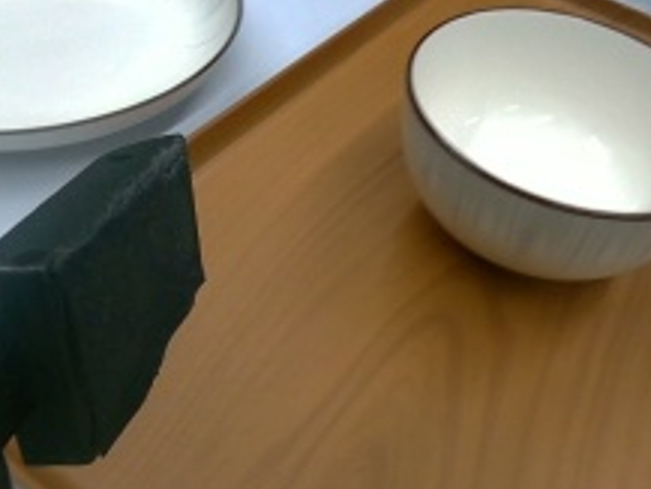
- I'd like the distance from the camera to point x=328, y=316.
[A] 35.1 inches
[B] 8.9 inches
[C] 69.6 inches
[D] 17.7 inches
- [B] 8.9 inches
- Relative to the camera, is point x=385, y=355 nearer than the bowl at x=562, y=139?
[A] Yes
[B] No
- [A] Yes
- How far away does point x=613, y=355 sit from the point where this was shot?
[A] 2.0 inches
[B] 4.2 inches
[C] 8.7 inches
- [C] 8.7 inches
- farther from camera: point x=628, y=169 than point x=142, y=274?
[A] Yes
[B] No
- [A] Yes
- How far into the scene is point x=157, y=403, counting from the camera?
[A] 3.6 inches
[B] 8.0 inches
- [B] 8.0 inches
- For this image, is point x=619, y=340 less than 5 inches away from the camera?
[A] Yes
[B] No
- [B] No
